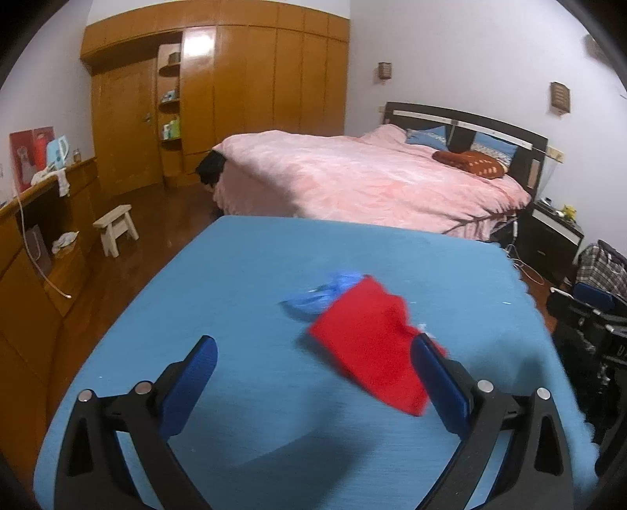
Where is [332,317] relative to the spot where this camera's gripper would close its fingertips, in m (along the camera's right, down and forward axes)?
(0.016, 0.006, 0.060)

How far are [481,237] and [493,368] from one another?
103.0 centimetres

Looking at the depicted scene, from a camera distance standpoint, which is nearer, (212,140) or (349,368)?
(349,368)

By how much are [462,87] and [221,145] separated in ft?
7.51

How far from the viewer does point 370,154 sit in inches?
47.29

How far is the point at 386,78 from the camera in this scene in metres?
2.18

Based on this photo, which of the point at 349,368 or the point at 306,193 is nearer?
the point at 349,368

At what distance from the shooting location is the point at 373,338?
0.19 metres

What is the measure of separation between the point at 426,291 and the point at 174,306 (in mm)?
315

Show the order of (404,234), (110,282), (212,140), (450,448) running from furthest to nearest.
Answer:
1. (212,140)
2. (110,282)
3. (404,234)
4. (450,448)

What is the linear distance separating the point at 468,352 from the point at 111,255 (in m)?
1.86

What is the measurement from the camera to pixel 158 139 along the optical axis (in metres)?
2.28

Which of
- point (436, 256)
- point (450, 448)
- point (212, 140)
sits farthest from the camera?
point (212, 140)

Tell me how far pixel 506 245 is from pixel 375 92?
2484mm

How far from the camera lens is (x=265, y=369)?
7.66 inches

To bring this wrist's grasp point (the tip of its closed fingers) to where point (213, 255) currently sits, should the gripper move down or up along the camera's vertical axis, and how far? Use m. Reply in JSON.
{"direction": "up", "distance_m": 0.052}

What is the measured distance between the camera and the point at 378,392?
6.88 inches

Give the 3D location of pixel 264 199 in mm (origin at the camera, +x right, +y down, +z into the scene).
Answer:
(-170, -239, 810)

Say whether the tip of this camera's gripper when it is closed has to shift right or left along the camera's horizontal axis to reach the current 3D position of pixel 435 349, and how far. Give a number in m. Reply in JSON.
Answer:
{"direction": "right", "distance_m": 0.053}

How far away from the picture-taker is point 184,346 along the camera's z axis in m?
0.20

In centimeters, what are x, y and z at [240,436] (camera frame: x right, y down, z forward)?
(-5.4, 12.6, 14.0)

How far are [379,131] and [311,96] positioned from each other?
1.24m

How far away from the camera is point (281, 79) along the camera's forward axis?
2.33m

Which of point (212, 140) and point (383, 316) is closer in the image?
point (383, 316)

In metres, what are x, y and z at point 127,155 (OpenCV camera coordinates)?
(-2.453, -1.473, 2.207)

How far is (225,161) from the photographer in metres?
1.35

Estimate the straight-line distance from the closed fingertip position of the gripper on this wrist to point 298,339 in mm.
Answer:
102
